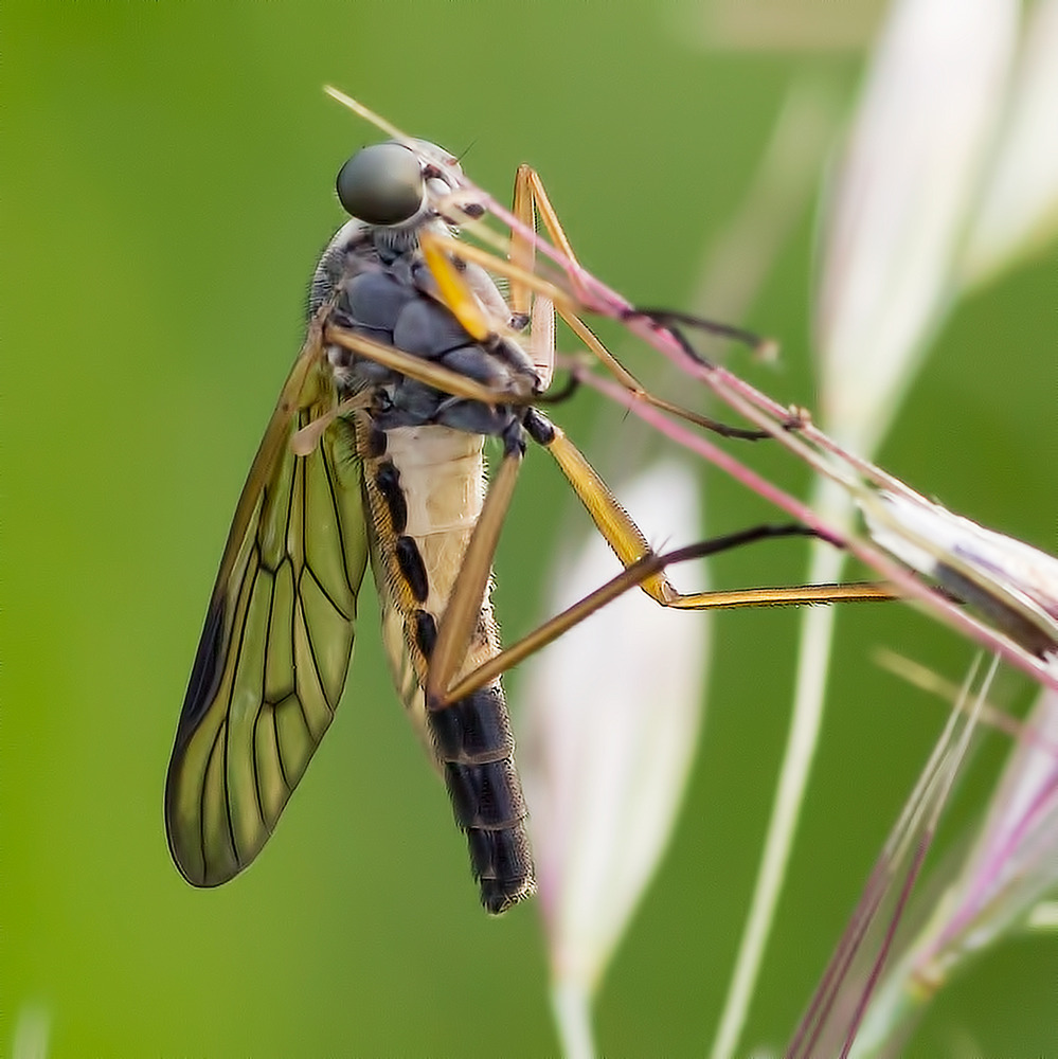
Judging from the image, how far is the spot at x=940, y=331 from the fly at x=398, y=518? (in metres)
0.011
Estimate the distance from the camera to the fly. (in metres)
0.032
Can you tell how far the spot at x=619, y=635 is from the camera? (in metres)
0.036
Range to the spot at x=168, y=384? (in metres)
0.038
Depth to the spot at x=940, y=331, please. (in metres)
0.036
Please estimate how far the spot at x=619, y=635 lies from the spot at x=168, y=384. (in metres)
0.010
